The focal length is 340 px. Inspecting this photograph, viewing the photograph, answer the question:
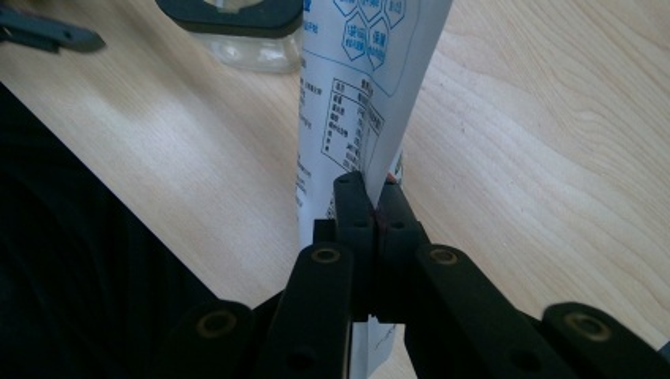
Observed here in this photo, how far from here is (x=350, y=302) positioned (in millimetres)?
61

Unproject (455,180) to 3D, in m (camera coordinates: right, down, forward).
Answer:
(0.088, -0.006, 0.250)

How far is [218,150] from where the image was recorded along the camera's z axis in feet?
0.807

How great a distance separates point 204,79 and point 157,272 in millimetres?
161

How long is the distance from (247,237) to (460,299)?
0.209m

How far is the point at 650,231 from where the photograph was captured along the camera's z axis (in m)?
0.255

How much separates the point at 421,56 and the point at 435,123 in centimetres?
17.9

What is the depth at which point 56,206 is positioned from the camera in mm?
258

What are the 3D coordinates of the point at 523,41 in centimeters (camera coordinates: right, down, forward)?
(13.6, -10.6, 24.4)

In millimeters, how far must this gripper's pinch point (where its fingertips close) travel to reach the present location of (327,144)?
36

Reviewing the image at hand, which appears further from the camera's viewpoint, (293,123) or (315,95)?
(293,123)

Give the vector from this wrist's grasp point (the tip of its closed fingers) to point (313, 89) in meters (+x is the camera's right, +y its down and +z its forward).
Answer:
(-0.017, -0.044, 0.016)

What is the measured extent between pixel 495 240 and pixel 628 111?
0.442 ft

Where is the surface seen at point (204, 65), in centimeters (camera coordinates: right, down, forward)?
(-9.2, -8.8, 24.2)

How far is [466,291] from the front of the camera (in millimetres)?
62

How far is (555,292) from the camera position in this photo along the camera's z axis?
256 mm

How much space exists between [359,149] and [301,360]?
8.4 cm

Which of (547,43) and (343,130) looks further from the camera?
(547,43)

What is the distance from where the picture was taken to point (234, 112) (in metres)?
0.245

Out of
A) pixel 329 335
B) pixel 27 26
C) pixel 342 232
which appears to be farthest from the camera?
pixel 27 26

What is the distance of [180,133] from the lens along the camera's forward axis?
24.5cm

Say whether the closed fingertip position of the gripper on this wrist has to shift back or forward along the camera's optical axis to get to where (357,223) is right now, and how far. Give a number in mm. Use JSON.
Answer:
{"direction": "back", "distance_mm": 29}

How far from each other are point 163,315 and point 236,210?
0.118 metres

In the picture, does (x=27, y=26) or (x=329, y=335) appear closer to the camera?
(x=329, y=335)

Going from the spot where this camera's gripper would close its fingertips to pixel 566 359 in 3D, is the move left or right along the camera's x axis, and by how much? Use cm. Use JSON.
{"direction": "right", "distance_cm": 2.7}

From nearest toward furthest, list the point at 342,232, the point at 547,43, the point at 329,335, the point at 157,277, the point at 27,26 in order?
1. the point at 329,335
2. the point at 342,232
3. the point at 27,26
4. the point at 547,43
5. the point at 157,277

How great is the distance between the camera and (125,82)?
24.3 centimetres
